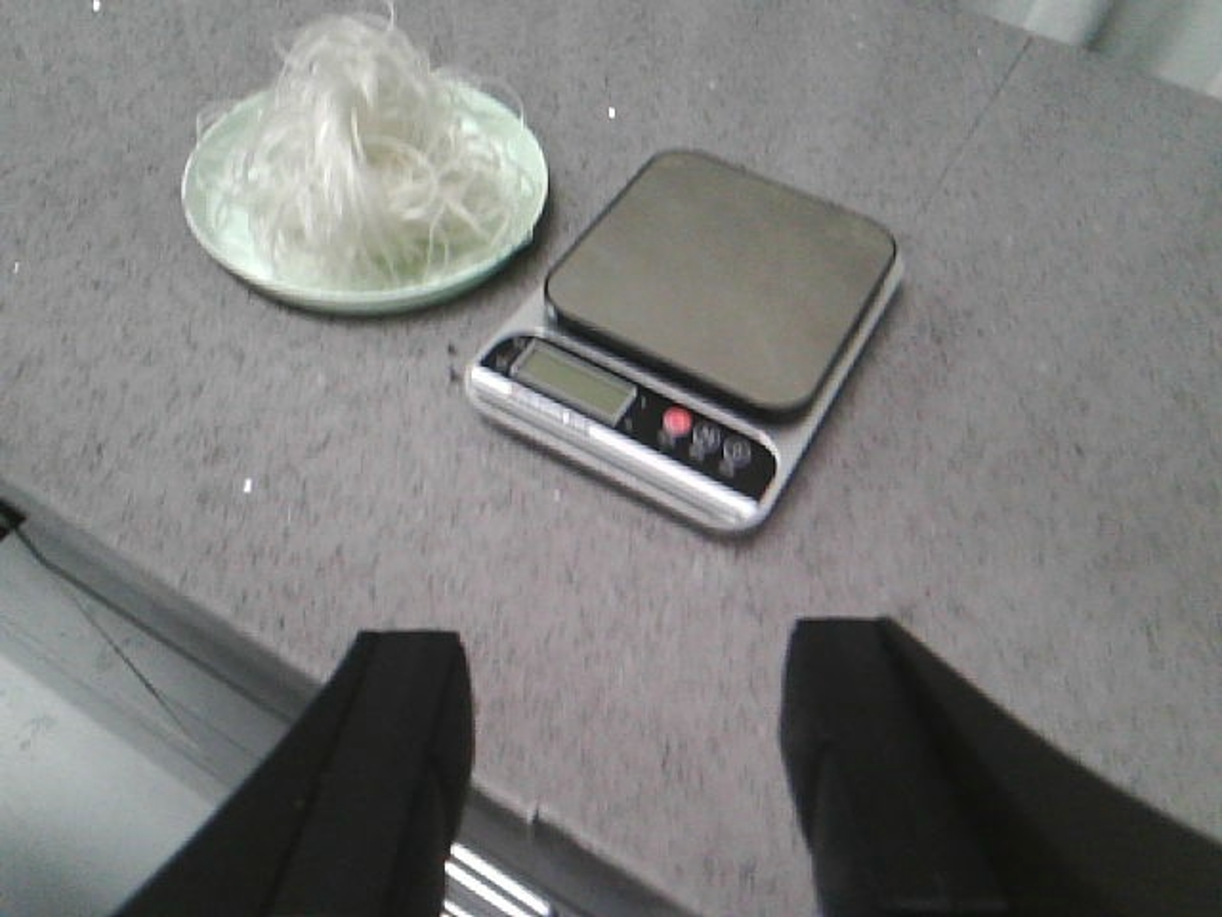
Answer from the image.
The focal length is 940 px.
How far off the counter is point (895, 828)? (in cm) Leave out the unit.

26.1

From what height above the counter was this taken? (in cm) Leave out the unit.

34.3

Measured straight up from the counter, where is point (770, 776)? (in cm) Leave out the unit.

0.0

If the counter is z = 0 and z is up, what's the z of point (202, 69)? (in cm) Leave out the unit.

0.0

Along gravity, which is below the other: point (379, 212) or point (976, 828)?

point (379, 212)

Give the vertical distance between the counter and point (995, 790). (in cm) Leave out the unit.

26.5

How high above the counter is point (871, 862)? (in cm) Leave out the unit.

26.2

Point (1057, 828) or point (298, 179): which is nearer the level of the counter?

point (298, 179)

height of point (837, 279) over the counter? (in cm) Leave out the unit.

3.7

